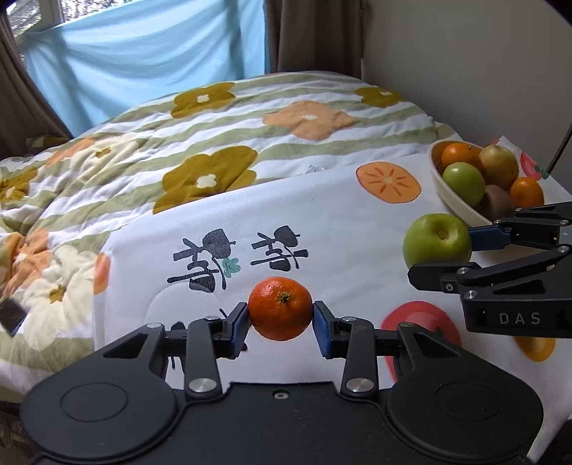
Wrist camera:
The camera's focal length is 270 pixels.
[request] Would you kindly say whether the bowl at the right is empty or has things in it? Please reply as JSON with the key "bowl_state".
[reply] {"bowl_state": "has things in it"}
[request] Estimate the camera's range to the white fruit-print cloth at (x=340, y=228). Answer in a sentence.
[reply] As far as I can tell, the white fruit-print cloth at (x=340, y=228) is 26.2cm from the camera.
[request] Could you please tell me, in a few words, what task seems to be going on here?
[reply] Robot grippers handling fruit
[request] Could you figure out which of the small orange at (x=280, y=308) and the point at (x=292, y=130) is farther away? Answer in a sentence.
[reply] Of the small orange at (x=280, y=308) and the point at (x=292, y=130), the more remote from the camera is the point at (x=292, y=130).
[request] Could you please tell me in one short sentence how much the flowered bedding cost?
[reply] I'm afraid the photo doesn't show what the flowered bedding cost.
